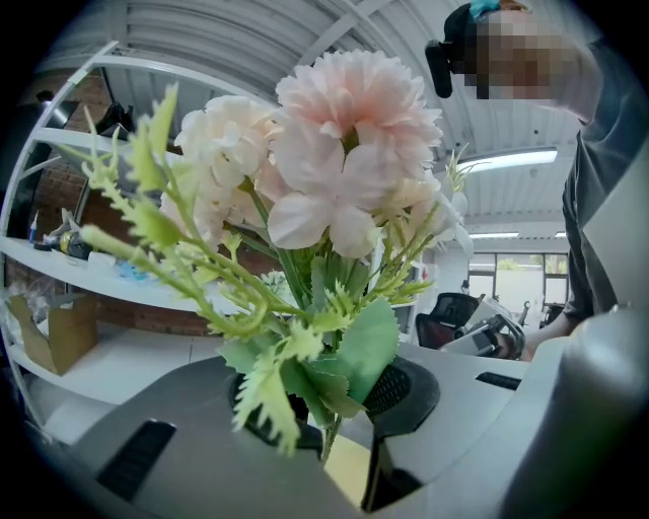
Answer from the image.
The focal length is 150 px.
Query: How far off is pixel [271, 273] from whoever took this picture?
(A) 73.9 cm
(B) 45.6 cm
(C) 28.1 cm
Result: (A)
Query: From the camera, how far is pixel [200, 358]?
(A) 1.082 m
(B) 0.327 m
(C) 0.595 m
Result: (C)
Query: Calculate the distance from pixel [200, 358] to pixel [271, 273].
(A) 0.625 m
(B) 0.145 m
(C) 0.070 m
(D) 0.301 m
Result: (A)
